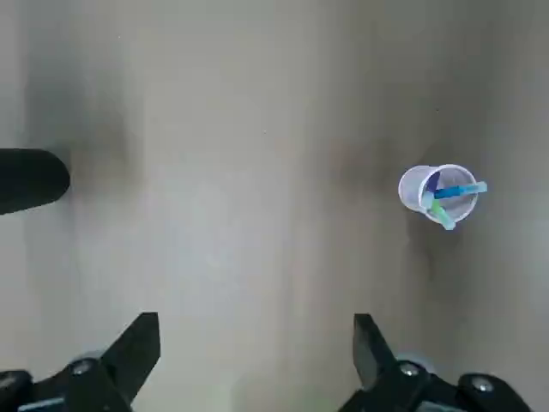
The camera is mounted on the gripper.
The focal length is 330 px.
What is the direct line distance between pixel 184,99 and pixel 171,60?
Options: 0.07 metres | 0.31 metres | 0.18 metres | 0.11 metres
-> 0.07 metres
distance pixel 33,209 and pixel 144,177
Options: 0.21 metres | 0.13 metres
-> 0.21 metres
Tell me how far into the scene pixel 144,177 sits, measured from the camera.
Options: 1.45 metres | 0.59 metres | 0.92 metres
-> 0.59 metres
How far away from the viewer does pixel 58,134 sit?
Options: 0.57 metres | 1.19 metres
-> 0.57 metres
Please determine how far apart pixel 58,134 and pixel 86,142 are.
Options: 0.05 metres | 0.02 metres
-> 0.05 metres
